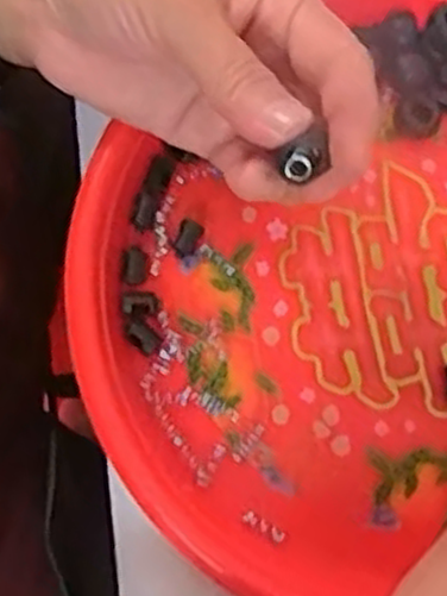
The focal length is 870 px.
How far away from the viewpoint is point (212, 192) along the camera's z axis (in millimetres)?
337

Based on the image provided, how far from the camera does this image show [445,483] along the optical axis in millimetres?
330

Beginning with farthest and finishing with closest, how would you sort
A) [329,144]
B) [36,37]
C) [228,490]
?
[228,490], [36,37], [329,144]

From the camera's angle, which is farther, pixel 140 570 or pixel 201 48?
pixel 140 570

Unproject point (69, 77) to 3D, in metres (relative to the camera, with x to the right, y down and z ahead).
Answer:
(-0.052, -0.075, 0.289)

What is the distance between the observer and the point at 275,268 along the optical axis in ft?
1.097

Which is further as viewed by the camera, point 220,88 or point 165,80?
point 165,80

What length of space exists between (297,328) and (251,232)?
4.1 centimetres

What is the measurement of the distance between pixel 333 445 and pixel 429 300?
0.218ft

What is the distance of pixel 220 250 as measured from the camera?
1.099 feet

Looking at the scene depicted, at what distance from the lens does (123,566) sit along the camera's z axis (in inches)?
12.89

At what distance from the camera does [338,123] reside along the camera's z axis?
0.242m

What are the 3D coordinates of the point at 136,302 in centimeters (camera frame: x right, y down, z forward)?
(-3.3, 0.1, 32.7)

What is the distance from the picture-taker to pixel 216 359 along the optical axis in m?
0.327

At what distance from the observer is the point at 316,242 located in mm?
338

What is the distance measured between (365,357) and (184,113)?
116 millimetres

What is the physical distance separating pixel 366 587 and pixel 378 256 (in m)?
0.120

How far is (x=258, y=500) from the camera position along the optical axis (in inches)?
12.82

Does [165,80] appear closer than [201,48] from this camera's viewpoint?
No

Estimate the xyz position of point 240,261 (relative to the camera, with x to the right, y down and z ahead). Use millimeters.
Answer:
(7, -14, 334)

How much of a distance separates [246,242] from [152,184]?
1.68 inches

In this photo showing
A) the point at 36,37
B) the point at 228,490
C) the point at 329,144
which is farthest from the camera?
the point at 228,490

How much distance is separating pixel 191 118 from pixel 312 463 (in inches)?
5.27
